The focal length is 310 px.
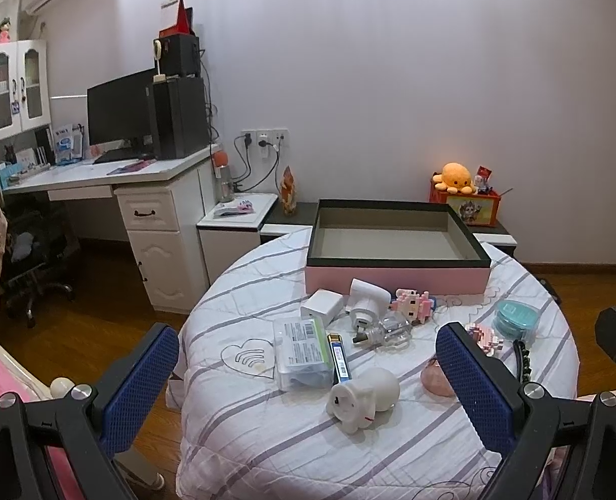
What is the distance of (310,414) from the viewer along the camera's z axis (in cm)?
28.1

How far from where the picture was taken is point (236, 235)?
4.443 ft

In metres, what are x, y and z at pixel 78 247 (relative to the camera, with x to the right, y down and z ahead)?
(-1.861, 0.002, 2.032)

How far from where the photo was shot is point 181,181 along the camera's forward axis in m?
1.21

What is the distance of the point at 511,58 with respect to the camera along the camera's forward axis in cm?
111.0

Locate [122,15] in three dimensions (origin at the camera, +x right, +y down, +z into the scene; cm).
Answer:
(-111.8, -139.0, 120.8)

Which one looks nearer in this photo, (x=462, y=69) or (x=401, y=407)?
(x=401, y=407)

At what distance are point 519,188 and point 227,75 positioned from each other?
1.70 metres

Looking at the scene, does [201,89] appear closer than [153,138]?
No

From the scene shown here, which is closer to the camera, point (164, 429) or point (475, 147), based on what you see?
point (164, 429)

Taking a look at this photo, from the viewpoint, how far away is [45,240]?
1.35 meters

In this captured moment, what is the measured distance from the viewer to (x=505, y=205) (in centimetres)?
149.2

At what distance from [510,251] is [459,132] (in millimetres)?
642

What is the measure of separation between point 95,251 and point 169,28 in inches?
68.96

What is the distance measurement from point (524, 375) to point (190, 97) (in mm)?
1515

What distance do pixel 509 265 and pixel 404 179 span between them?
1.10m

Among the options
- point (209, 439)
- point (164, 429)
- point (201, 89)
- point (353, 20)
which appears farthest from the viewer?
point (201, 89)

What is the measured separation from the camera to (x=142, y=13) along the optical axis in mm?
1207

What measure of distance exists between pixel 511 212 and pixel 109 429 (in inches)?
75.06

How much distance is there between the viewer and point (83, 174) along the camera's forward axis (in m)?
1.24

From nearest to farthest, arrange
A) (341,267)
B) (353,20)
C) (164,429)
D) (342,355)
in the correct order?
(342,355) < (341,267) < (164,429) < (353,20)

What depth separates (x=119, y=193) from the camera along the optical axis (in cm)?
115.2

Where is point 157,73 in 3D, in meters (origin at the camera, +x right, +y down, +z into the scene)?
(-0.702, -0.811, 1.149)
